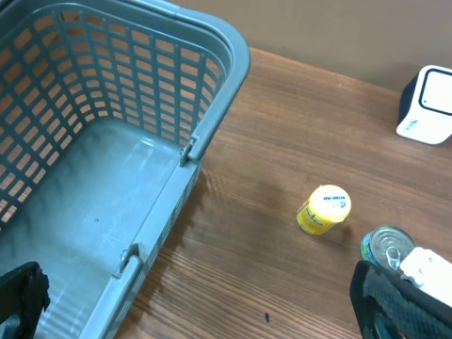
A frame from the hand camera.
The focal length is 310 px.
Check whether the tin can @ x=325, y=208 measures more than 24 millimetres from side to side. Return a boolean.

True

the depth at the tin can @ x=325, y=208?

17.4 inches.

